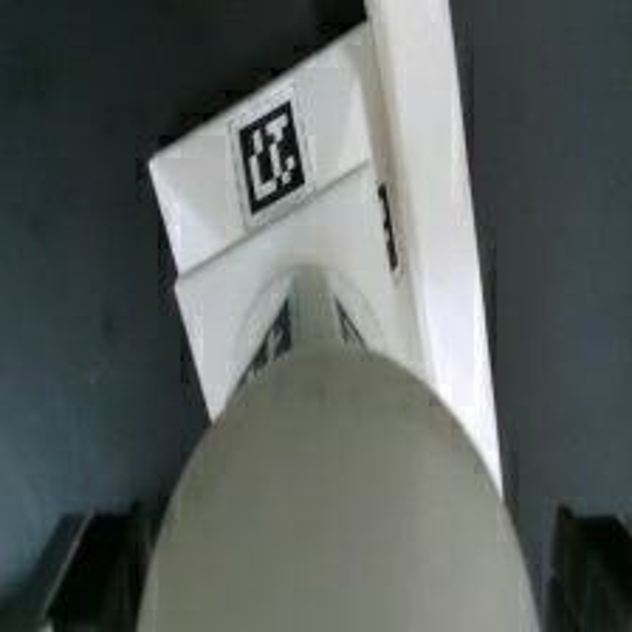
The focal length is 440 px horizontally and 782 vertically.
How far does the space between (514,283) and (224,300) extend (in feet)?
0.447

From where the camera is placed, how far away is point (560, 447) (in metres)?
0.218

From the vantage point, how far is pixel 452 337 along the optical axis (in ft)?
0.552

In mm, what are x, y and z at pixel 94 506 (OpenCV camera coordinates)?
(-101, 49, 199)

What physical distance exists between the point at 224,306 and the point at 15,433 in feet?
0.413

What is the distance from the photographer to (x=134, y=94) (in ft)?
0.552

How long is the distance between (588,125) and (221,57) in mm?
151

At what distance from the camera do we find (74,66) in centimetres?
16.4

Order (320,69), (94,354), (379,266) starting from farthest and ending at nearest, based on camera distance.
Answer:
(94,354), (320,69), (379,266)

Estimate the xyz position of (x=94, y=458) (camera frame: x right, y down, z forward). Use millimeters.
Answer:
(-99, 36, 195)

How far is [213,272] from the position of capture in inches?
4.78

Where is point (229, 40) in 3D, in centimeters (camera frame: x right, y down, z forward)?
(-3.4, -5.7, 16.8)

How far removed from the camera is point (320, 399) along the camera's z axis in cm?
5.9

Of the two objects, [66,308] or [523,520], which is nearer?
[66,308]

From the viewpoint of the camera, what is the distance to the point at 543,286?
0.656 feet

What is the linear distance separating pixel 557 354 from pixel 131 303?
0.189m

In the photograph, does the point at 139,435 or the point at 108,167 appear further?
the point at 139,435

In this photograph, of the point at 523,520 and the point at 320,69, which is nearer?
the point at 320,69

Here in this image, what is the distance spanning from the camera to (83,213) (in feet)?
0.573

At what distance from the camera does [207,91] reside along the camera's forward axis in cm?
17.1

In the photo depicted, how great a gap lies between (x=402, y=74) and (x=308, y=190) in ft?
0.126

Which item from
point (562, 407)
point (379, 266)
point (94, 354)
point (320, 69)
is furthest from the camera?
point (562, 407)

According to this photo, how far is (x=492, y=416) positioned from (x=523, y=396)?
43 millimetres
